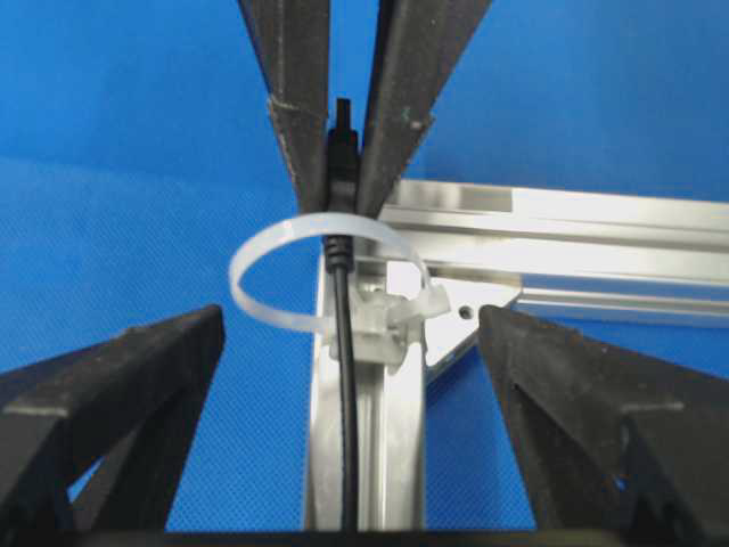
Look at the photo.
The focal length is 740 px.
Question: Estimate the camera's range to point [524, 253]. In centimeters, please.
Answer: About 20.8 cm

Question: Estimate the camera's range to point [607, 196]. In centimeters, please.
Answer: About 21.7 cm

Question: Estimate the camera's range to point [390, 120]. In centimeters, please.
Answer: About 15.1 cm

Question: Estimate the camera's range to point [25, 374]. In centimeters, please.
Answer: About 10.6 cm

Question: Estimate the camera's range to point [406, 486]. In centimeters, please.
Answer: About 17.9 cm

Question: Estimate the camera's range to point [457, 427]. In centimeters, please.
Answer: About 21.2 cm

